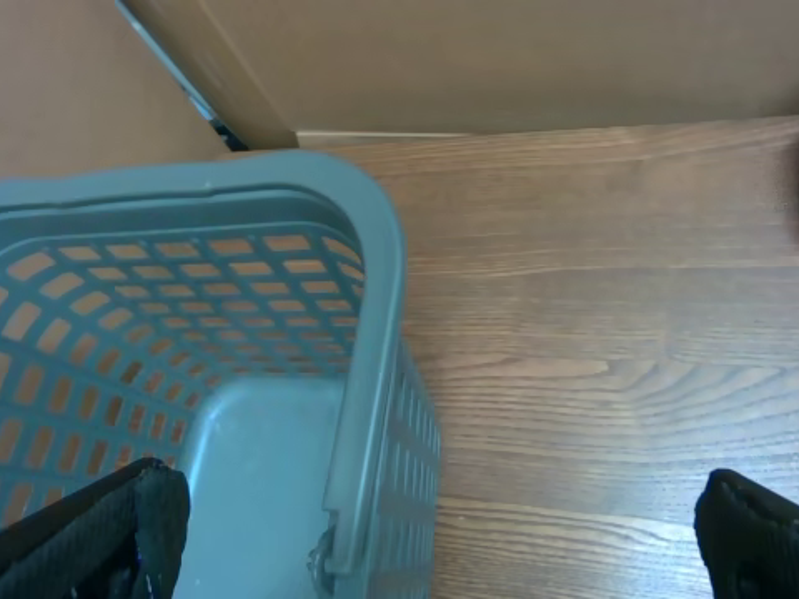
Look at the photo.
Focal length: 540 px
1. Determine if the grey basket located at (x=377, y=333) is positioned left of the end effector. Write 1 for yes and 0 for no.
1
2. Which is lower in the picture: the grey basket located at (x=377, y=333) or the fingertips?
the fingertips
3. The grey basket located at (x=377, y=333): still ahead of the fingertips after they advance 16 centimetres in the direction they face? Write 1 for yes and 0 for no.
0
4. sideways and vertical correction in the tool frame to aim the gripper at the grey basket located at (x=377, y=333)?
left 2.1 centimetres; down 2.8 centimetres
